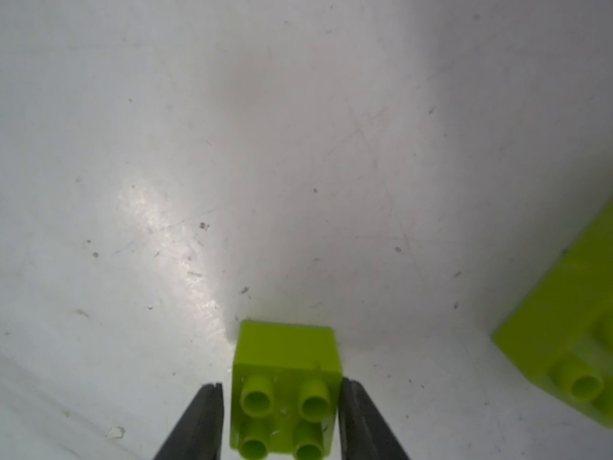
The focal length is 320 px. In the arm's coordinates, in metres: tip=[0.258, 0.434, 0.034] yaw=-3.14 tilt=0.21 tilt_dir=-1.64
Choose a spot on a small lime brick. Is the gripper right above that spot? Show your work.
Small lime brick: at (286, 370)
Where the gripper would land: (281, 401)
Gap right in the picture ~ 0.001 m
Gap up in the picture ~ 0.012 m
Picture right, in the arm's axes = (cos(yaw), sin(yaw)) = (cos(-3.14), sin(-3.14)) = (-1.000, -0.002)
Picture up, in the arm's axes = (-sin(yaw), cos(yaw)) = (0.002, -1.000)
Move = gap right * picture right + gap up * picture up = 0.001 * (-1.000, -0.002) + 0.012 * (0.002, -1.000) = (-0.001, -0.012) m
Target = tip + move = (0.258, 0.434) + (-0.001, -0.012) = (0.257, 0.422) m
Distance to move = sqrt((-0.001)**2 + (-0.012)**2) = 0.012 m
Lined up (within 0.02 m)? 0.012 < 0.02, so yes
